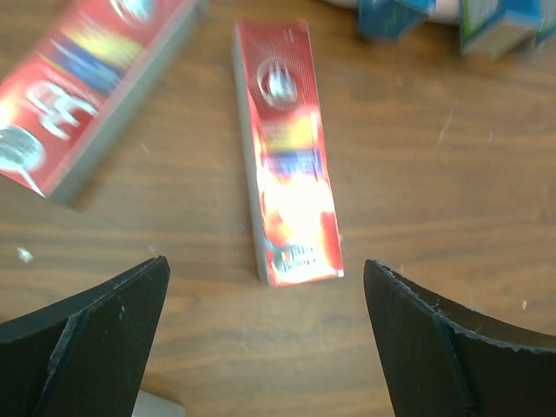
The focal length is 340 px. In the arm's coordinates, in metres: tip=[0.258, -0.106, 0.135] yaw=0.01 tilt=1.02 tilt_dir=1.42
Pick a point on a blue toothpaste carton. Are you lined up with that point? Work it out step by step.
Blue toothpaste carton: pixel (495, 26)
Where the gripper would land if lowered vertically: (232, 265)
Gap right in the image ≈ 0.210 m
Gap up in the image ≈ 0.202 m
Image right, in the arm's axes = (cos(yaw), sin(yaw)) = (cos(0.01), sin(0.01)) = (1.000, 0.010)
Image up, in the arm's axes = (-sin(yaw), cos(yaw)) = (-0.010, 1.000)
Move = gap right × image right + gap up × image up = 0.210 × (1.000, 0.010) + 0.202 × (-0.010, 1.000) = (0.208, 0.204) m
Goal = tip + move = (0.258, -0.106) + (0.208, 0.204) = (0.466, 0.098) m
Length of the move = √(0.208² + 0.204²) = 0.291 m
Lined up (within 0.02 m)? 0.291 ≥ 0.02, so no
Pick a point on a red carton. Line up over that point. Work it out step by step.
Red carton: pixel (292, 203)
Where the gripper would land if lowered vertically: (232, 265)
Gap right in the image ≈ 0.036 m
Gap up in the image ≈ 0.045 m
Image right, in the arm's axes = (cos(yaw), sin(yaw)) = (cos(0.01), sin(0.01)) = (1.000, 0.010)
Image up, in the arm's axes = (-sin(yaw), cos(yaw)) = (-0.010, 1.000)
Move = gap right × image right + gap up × image up = 0.036 × (1.000, 0.010) + 0.045 × (-0.010, 1.000) = (0.036, 0.045) m
Goal = tip + move = (0.258, -0.106) + (0.036, 0.045) = (0.294, -0.061) m
Length of the move = √(0.036² + 0.045²) = 0.058 m
Lined up already (within 0.02 m)? 0.058 ≥ 0.02, so no
